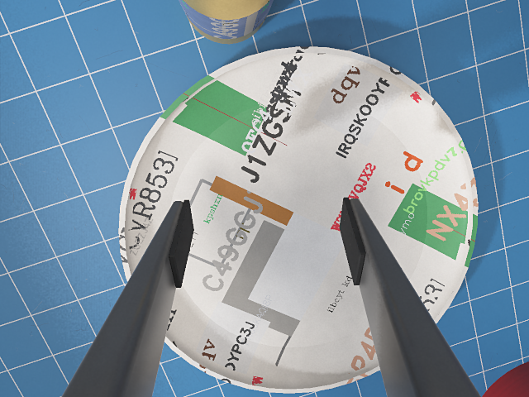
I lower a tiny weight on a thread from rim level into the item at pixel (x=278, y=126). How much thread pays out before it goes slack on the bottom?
0.01 meters
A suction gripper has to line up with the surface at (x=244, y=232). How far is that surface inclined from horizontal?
0°
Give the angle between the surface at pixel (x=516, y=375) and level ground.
90°
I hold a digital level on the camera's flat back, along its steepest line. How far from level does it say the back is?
15°
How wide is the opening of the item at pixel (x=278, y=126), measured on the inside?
0.19 meters
